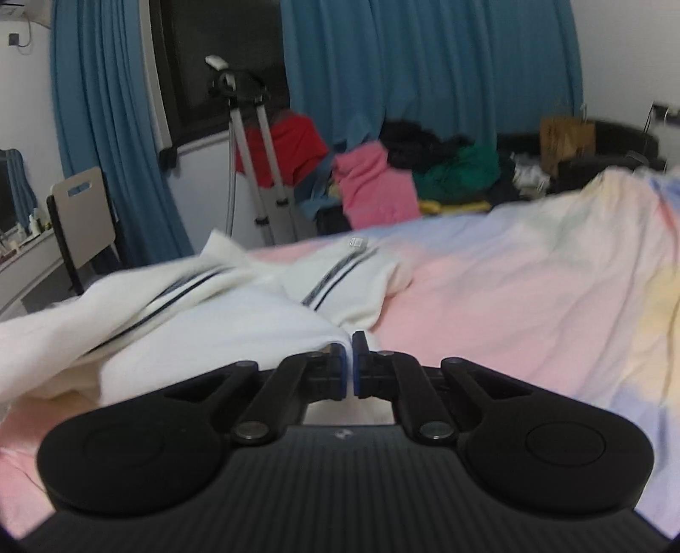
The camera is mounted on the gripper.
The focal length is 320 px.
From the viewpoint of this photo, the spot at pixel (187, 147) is 1.547 m away.
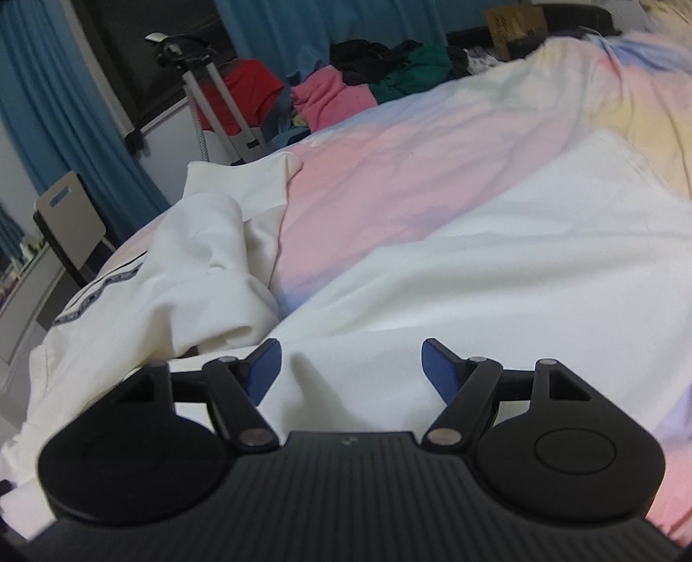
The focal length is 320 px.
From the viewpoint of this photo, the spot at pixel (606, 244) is 0.185 m away.
